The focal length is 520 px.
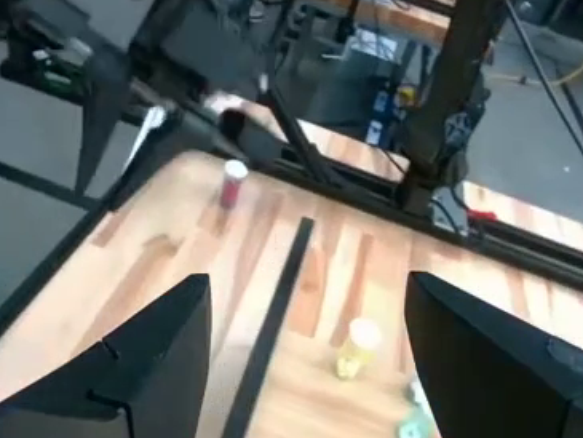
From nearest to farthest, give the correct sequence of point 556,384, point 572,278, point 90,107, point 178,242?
1. point 556,384
2. point 90,107
3. point 178,242
4. point 572,278

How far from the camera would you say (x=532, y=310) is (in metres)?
0.688

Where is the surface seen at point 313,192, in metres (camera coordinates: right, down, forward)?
(0.031, -0.038, 0.748)

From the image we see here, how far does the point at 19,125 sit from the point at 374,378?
1.937m

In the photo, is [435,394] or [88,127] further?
[88,127]

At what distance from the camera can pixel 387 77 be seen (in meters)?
2.579

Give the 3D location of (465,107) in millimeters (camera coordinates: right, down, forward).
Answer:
(210, -135, 636)

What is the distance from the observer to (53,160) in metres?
1.878

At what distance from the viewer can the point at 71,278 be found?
52.5 cm

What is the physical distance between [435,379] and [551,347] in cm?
2.6

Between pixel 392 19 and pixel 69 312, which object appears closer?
pixel 69 312

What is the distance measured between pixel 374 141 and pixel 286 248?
4.980 ft

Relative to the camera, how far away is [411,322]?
10.6 cm

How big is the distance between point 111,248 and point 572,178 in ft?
9.091

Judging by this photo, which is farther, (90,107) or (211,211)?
(211,211)

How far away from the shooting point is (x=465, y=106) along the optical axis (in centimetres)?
63.5

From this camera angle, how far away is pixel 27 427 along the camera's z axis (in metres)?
0.038

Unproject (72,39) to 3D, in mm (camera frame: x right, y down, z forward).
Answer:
(-127, -104, 294)

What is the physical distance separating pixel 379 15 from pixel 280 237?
1048mm

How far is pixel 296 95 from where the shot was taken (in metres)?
2.343

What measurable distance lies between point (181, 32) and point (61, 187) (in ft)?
5.426

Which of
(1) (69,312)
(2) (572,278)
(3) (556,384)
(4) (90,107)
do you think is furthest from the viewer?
(2) (572,278)

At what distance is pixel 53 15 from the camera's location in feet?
0.947
